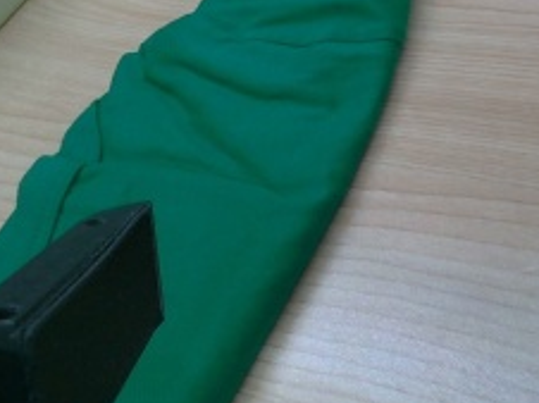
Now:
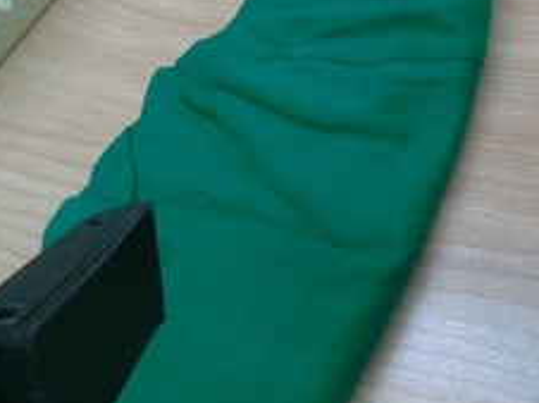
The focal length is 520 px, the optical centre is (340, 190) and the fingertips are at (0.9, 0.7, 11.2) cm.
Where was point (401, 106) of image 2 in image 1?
[331, 77]
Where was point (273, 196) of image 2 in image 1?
[221, 152]
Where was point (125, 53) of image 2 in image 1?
[94, 44]
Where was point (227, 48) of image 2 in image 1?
[186, 32]
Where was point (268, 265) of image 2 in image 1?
[214, 206]
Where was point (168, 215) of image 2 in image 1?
[130, 170]
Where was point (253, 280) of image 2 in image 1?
[202, 217]
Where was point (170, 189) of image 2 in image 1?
[133, 149]
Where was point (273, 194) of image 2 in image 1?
[221, 150]
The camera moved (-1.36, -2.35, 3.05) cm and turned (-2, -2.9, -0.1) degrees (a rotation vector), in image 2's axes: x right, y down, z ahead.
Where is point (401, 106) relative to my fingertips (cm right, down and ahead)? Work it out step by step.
Same point in image 1: (331, 77)
Lens distortion: small
With the camera's turn undone = (331, 77) rotated by (2, 2.9, 0.1) degrees = (358, 58)
Shift in y = 58 - 106 = -48 px
Pixels from centre = 58 - 190 = -132 px
Depth = (focal length * move down - pixels from centre * move ahead) / shift = (520 * (-2.35) - (-132) * 3.05) / (-48) = (-1222 - (-402.6)) / (-48) = -819.4 / (-48) = 17.1 cm
Right of the camera = (x - centre x) * depth / focal length = (401 - 340) * 17.1 / 520 = 2.0 cm
Down from the camera = (y - centre y) * depth / focal length = (106 - 190) * 17.1 / 520 = -2.8 cm
Offset = (right, down, depth) - fingertips = (2.0, -2.8, 17.1) - (0.9, 0.7, 11.2) = (1.1, -3.5, 5.9) cm
Between the fingers? no
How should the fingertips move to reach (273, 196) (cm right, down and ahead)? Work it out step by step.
Same point in image 1: (221, 152)
Lens distortion: small
With the camera's turn undone = (221, 152) rotated by (2, 2.9, 0.1) degrees = (248, 134)
Shift in y = 134 - 196 = -62 px
Pixels from centre = 134 - 190 = -56 px
Depth = (focal length * move down - pixels from centre * move ahead) / shift = (520 * (-2.35) - (-56) * 3.05) / (-62) = (-1222 - (-170.8)) / (-62) = -1051.2 / (-62) = 17.0 cm
Right of the camera = (x - centre x) * depth / focal length = (273 - 340) * 17.0 / 520 = -2.2 cm
Down from the camera = (y - centre y) * depth / focal length = (196 - 190) * 17.0 / 520 = 0.2 cm
Offset = (right, down, depth) - fingertips = (-2.2, 0.2, 17.0) - (0.9, 0.7, 11.2) = (-3.1, -0.5, 5.8) cm
Between the fingers? no
